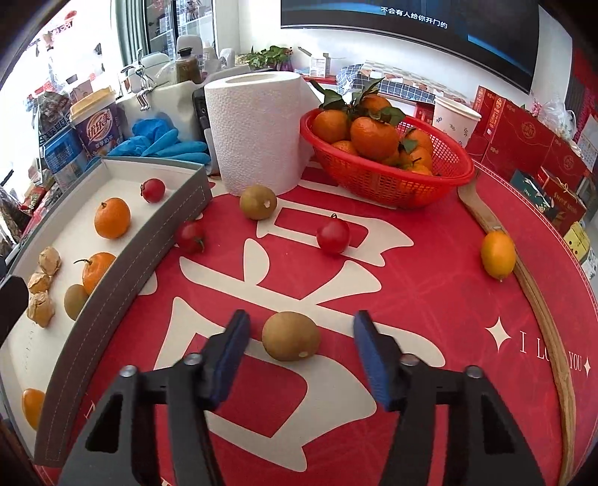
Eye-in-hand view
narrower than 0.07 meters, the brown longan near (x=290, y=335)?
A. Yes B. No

A

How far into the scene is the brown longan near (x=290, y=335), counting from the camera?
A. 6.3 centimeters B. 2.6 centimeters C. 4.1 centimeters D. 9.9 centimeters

D

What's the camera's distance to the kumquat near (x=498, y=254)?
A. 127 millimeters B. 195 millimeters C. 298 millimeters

A

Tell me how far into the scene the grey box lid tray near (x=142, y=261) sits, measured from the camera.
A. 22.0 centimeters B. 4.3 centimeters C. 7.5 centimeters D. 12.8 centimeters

D

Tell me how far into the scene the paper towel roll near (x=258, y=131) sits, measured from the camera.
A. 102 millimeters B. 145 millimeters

B

